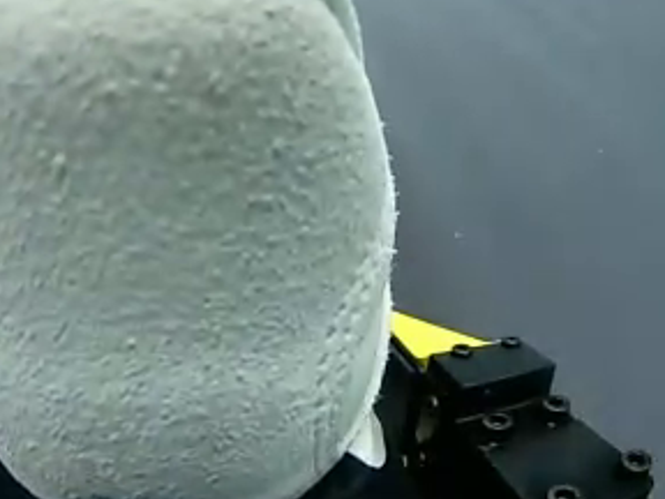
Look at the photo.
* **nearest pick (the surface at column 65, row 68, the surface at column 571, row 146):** the surface at column 65, row 68
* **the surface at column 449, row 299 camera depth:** 14.8 centimetres
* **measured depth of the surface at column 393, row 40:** 23.5 centimetres
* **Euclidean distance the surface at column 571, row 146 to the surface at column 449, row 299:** 10.2 centimetres
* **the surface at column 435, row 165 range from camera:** 18.1 centimetres
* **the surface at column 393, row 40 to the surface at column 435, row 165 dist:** 9.1 centimetres
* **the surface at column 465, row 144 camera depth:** 19.0 centimetres
